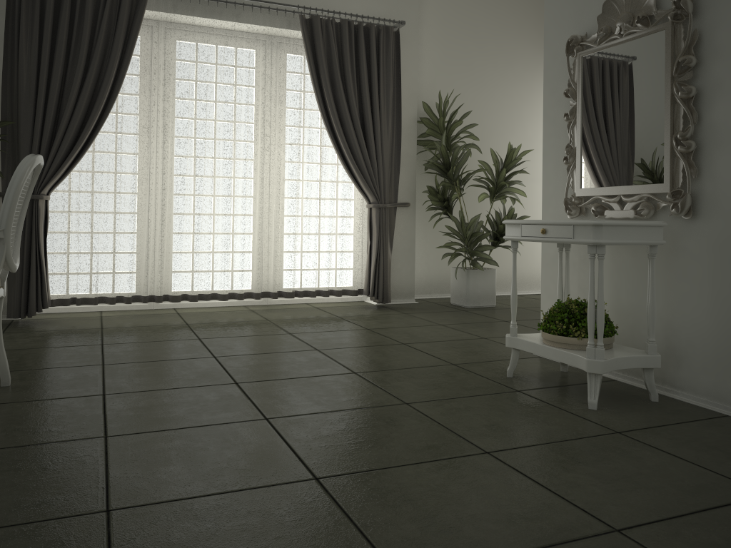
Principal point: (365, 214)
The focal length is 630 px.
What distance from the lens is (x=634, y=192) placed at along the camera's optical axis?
304 centimetres

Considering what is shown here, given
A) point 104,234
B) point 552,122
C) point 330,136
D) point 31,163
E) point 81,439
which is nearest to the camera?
point 81,439

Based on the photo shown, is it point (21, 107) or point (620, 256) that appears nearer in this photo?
point (620, 256)

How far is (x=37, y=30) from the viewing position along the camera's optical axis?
4.66 metres

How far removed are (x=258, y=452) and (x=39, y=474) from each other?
0.66m

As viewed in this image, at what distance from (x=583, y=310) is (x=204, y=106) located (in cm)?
358

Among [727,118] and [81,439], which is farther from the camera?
[727,118]

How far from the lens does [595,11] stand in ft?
11.2

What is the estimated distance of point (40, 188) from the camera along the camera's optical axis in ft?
15.0

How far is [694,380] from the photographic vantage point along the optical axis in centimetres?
280

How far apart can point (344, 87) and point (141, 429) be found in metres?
3.93

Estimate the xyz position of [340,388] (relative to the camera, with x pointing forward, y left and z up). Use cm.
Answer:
(295, 12, -82)

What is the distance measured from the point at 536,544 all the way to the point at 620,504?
1.22ft

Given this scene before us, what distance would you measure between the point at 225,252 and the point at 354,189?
132 cm

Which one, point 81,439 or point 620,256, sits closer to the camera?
point 81,439

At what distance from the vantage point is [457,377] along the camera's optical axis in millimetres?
3202

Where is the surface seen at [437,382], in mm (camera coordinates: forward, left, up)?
(3097, -356, -824)

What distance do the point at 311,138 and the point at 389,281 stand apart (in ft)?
4.91

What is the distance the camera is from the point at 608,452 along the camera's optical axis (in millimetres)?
2169

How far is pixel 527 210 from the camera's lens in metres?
7.04

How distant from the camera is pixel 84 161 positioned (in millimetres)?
4934

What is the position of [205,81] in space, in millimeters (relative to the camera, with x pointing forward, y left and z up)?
(5289, 1345, 1115)

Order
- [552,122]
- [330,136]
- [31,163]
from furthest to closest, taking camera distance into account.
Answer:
[330,136] > [552,122] > [31,163]
